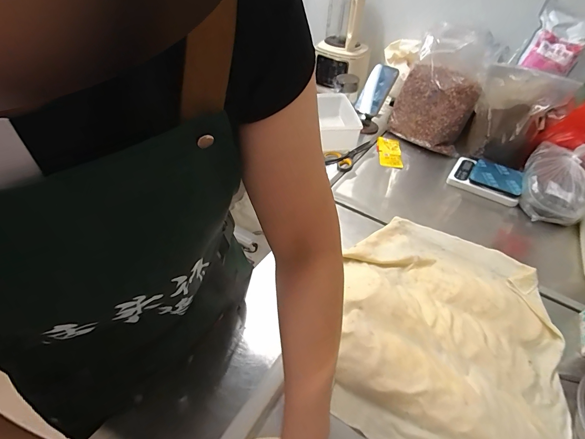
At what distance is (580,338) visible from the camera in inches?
20.50

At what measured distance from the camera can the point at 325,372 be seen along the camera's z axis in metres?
0.30

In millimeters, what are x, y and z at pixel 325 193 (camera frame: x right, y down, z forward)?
(35, -26, 324)

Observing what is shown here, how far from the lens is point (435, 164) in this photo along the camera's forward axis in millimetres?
958

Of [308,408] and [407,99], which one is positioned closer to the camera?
[308,408]

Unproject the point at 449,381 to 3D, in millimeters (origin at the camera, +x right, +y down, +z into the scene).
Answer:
(228, 235, 437)

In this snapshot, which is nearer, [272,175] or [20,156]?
[20,156]

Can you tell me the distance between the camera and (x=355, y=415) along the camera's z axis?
42.4 cm

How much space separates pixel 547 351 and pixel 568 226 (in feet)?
1.31

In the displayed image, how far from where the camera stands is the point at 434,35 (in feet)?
2.89

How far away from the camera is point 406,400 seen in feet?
1.40

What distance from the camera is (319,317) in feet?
1.03

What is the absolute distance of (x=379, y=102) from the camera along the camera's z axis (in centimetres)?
100.1

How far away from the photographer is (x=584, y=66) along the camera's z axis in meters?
0.93

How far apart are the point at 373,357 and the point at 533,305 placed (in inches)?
13.49

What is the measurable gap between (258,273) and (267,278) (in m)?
0.03

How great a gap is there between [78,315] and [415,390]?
0.42 m

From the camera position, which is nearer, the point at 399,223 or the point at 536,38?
the point at 399,223

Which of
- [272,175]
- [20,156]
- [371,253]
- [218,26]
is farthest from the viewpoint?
[371,253]

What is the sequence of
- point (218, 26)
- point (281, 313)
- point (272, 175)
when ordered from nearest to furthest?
point (218, 26)
point (272, 175)
point (281, 313)

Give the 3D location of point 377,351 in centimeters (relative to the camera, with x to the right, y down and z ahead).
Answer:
(13.2, 20.4, 46.8)

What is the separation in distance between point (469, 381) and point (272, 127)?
0.45 metres

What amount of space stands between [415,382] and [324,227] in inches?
11.53
